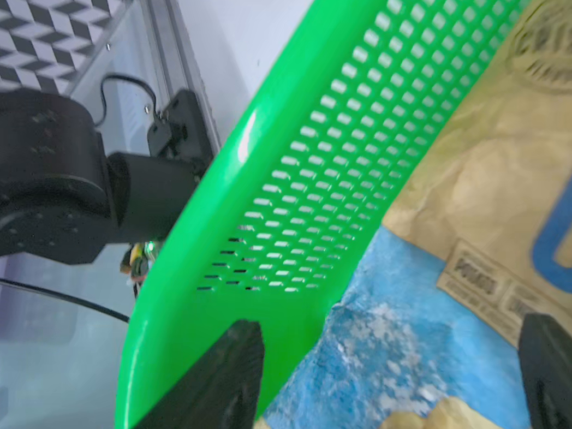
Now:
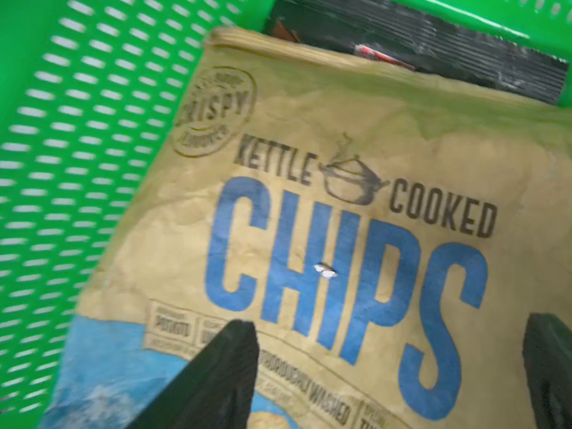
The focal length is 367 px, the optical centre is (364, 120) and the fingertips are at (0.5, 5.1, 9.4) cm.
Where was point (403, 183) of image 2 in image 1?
out of view
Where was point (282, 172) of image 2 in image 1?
out of view
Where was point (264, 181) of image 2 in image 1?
out of view
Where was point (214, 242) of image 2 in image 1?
[563, 201]
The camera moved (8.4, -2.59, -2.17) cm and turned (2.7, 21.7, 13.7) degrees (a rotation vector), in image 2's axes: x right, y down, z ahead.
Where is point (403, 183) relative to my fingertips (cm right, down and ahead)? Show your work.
Same point in image 1: out of view, so can't triangulate
Depth by eye ≈ 15.2 cm
Right of the camera ≈ 1.6 cm
Down from the camera ≈ 2.4 cm
From the fingertips = (right, down, depth) − fingertips = (1.6, 2.4, 15.2) − (0.5, 5.1, 9.4) = (1.1, -2.7, 5.8) cm
Between the fingers? no
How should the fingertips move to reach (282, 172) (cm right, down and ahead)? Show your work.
Same point in image 1: out of view, so can't triangulate
Depth by eye ≈ 15.6 cm
Right of the camera = (x − centre x) × depth / focal length = (282 − 364) × 15.6 / 367 = -3.5 cm
Down from the camera = (y − centre y) × depth / focal length = (172 − 120) × 15.6 / 367 = 2.2 cm
From the fingertips = (right, down, depth) − fingertips = (-3.5, 2.2, 15.6) − (0.5, 5.1, 9.4) = (-4.0, -2.9, 6.2) cm
Between the fingers? no
